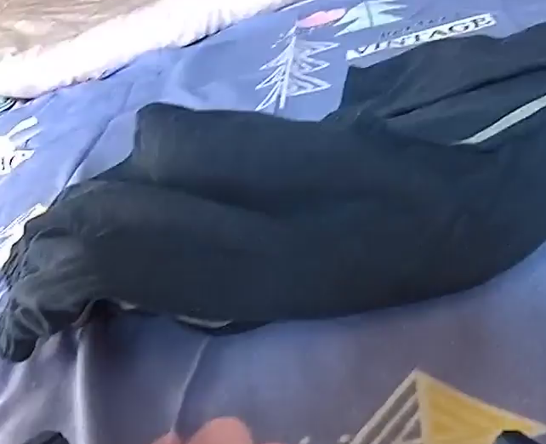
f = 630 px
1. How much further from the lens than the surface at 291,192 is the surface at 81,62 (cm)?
~73.4 cm
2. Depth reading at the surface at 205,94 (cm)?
~70.5 cm
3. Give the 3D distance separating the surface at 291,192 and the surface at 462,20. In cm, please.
~43.2 cm
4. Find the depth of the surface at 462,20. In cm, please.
~63.8 cm
